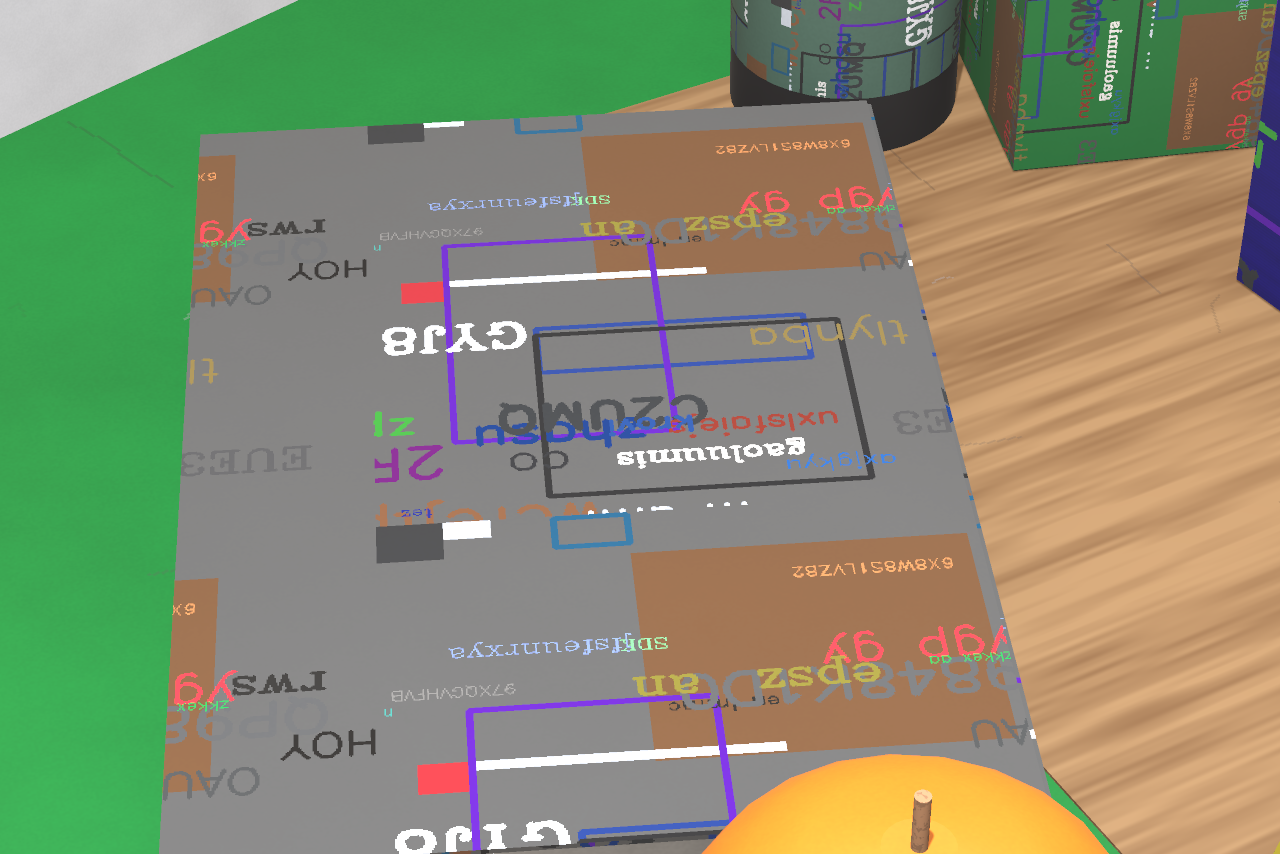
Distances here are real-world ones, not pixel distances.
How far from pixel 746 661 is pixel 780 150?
0.16 m

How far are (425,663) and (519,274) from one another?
11.4 cm

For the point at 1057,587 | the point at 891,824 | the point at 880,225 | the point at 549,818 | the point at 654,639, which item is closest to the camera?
the point at 891,824

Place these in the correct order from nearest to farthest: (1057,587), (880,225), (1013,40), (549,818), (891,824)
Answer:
(891,824), (549,818), (1057,587), (880,225), (1013,40)

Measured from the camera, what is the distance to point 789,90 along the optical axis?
0.67 meters

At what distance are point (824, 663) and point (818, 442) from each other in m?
0.06

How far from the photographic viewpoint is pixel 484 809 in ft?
1.60

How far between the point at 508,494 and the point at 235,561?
5.2 cm

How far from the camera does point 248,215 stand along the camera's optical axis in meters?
0.62

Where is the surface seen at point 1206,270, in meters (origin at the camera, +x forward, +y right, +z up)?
(0.638, 0.122, 0.034)

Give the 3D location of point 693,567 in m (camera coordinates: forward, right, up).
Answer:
(0.534, 0.010, -0.025)

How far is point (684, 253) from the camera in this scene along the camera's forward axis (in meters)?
0.61

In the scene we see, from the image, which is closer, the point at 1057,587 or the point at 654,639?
the point at 654,639

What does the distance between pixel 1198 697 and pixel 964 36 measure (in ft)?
0.70

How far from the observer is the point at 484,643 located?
1.701 feet

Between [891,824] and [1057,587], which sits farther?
[1057,587]

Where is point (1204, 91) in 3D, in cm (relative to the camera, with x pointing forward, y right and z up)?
(66.2, 12.6, 7.5)

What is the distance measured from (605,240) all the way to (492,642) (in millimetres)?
121

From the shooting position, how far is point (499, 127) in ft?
2.11

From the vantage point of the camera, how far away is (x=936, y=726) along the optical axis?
50.2cm

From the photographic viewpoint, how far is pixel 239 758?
0.50 metres

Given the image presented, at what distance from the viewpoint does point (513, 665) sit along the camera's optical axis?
1.687 ft

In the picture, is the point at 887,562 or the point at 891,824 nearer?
the point at 891,824
